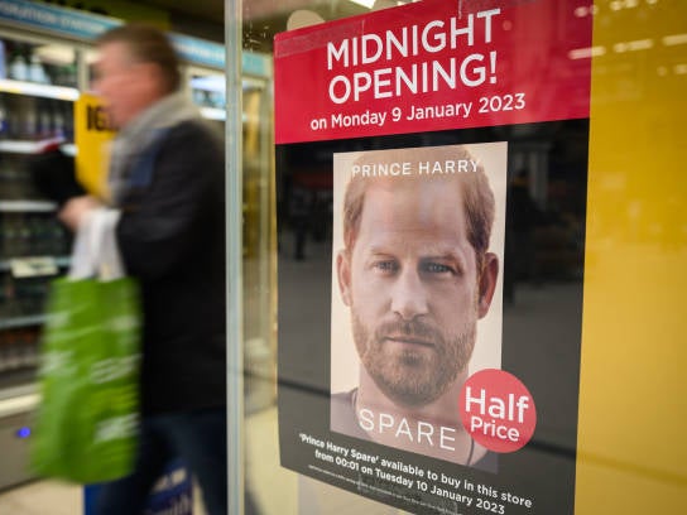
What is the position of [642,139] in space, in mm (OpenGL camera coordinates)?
(457, 181, -935)

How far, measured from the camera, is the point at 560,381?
1048mm

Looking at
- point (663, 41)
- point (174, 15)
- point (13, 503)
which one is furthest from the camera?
point (174, 15)

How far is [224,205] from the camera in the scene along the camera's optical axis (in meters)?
1.67

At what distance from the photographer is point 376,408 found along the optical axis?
1.30 meters

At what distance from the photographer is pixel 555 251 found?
1032 mm

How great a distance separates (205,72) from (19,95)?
1.20m

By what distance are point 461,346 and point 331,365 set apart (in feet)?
1.06

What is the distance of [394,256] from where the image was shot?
123cm

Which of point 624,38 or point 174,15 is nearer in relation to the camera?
point 624,38

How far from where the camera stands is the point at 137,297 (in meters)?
1.59

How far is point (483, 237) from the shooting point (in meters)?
1.11

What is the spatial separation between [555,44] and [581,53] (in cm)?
5

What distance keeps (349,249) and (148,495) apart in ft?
3.79

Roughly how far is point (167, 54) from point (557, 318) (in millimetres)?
1324

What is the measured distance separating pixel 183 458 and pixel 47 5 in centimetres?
268

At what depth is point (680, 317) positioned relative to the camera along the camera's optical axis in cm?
93

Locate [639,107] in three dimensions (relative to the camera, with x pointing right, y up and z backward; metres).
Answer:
(0.45, 0.23, -0.94)

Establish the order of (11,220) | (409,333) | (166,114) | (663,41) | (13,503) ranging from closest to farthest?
(663,41)
(409,333)
(166,114)
(13,503)
(11,220)

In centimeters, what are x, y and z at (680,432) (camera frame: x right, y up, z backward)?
(52, -27, -95)

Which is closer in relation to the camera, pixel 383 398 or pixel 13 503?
pixel 383 398

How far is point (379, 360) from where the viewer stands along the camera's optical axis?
1276 mm
